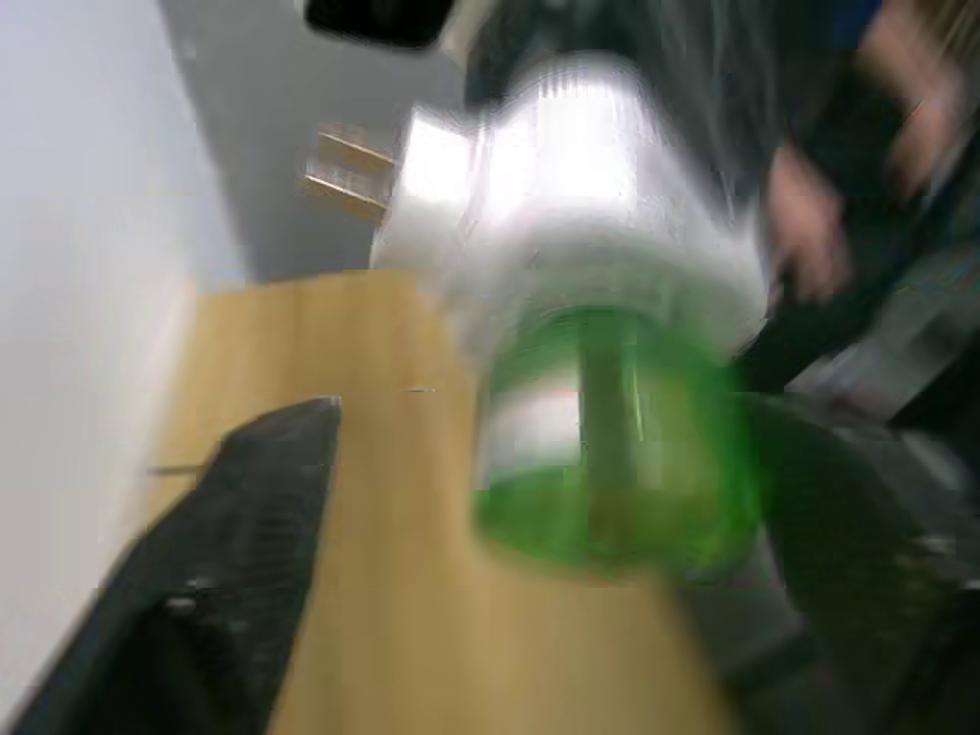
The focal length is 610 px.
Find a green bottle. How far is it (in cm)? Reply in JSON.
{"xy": [617, 463], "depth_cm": 7.6}
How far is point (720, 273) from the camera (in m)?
0.083
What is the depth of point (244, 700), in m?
0.062
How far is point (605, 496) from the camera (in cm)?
7.6
